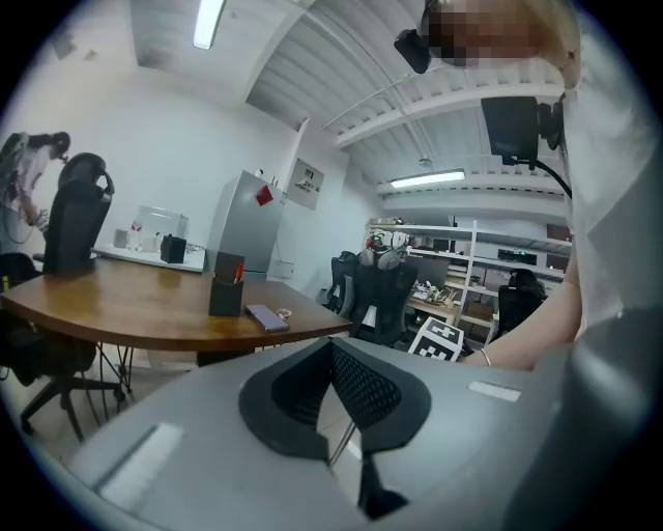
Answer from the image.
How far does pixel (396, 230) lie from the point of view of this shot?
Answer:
about 2.95 metres
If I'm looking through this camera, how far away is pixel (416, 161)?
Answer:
about 2.25 metres
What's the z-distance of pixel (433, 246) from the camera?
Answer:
about 2.77 metres
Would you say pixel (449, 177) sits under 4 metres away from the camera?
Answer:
yep
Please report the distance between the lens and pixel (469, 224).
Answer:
about 4.00 metres
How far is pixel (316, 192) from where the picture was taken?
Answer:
about 2.11 metres
